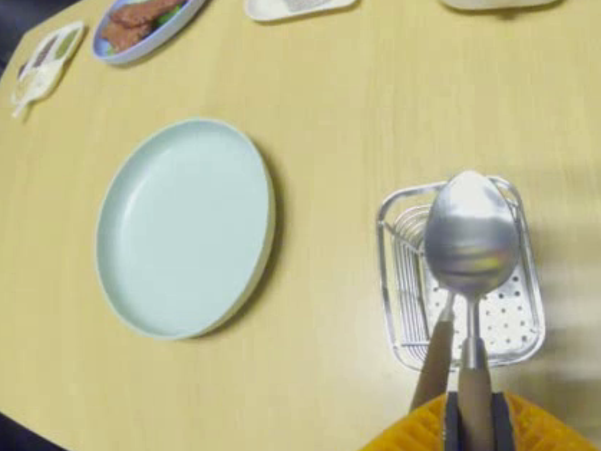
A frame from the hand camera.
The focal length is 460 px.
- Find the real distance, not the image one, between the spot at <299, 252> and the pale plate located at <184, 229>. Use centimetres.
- 12.3 centimetres
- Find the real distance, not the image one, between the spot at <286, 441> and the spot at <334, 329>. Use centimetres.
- 11.4 centimetres
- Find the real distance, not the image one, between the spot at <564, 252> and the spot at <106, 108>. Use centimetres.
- 55.7 centimetres
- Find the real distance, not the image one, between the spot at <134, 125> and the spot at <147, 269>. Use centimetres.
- 19.8 centimetres
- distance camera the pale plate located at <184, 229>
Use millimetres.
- 419 millimetres
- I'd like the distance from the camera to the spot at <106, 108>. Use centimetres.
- 55.3 centimetres
